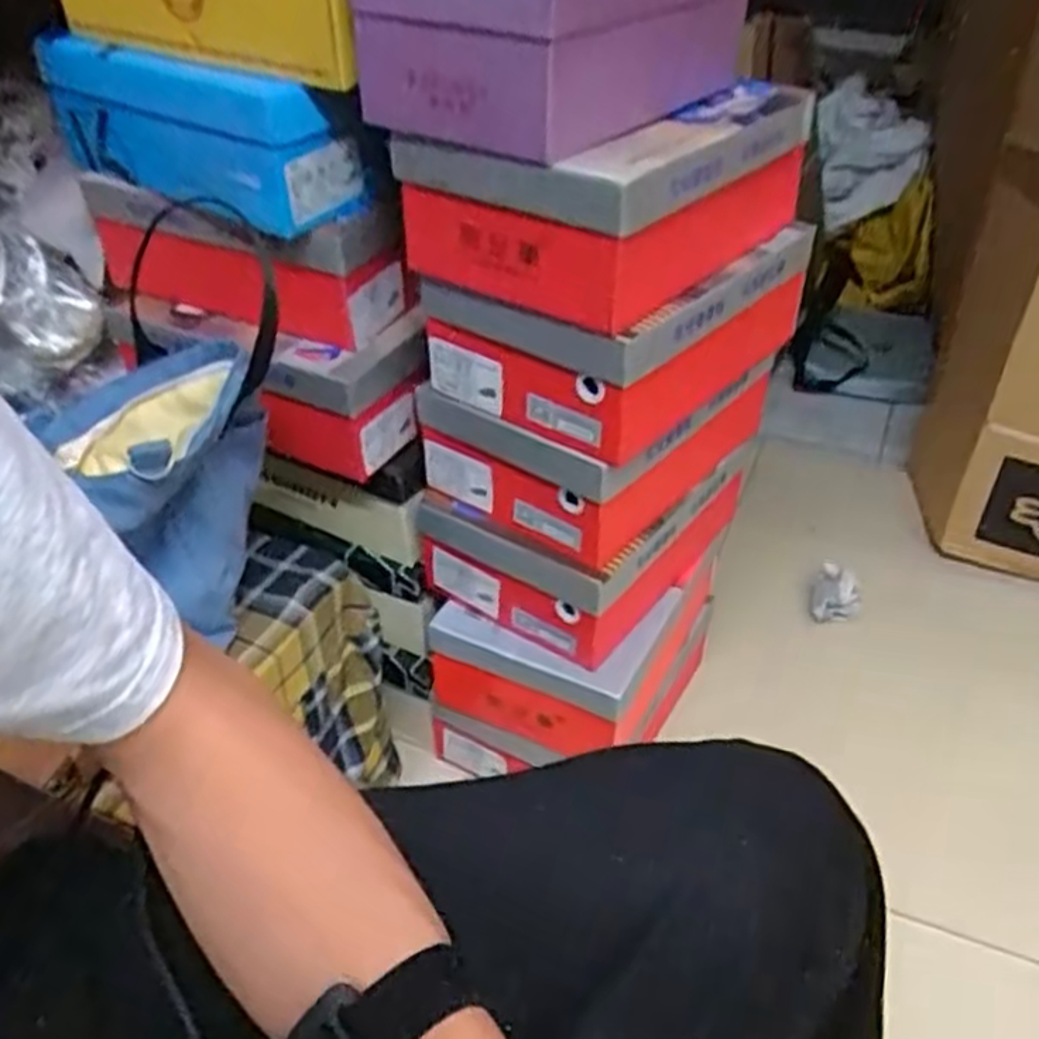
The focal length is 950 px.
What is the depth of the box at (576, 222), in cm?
74.7
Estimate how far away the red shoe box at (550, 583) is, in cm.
95.4
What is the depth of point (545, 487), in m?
0.852
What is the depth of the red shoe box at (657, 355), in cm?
82.4
